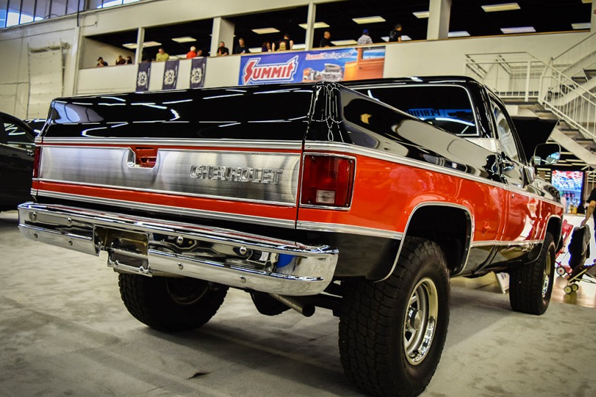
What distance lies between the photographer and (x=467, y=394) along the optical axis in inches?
112

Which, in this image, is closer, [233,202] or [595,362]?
[233,202]

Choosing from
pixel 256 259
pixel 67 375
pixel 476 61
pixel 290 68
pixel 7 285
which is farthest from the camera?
pixel 290 68

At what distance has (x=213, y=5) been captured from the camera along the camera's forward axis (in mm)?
20835

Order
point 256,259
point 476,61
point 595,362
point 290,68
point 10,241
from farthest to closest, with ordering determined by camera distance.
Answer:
point 290,68, point 476,61, point 10,241, point 595,362, point 256,259

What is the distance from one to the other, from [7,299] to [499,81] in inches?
517

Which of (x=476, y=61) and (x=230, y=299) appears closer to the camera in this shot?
(x=230, y=299)

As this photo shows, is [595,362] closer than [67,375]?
No

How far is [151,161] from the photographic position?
2.62 meters

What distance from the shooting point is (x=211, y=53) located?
813 inches

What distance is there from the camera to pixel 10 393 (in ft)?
7.91

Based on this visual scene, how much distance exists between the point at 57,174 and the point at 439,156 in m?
2.17

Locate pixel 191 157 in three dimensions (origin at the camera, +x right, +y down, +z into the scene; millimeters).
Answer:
(-503, -196, 2465)

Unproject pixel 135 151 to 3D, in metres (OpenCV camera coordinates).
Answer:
(-0.84, -0.24, 2.69)

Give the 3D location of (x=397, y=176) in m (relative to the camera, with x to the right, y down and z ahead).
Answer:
(0.46, -0.10, 2.37)

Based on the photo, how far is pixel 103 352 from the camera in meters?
3.09

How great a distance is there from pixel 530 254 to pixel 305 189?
10.8ft

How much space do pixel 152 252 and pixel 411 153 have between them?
1313 millimetres

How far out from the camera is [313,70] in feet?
54.6

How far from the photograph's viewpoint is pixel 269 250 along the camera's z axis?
208 cm

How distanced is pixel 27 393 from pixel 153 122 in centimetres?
140

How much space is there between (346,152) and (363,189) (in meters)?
0.18

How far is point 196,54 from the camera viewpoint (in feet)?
67.5
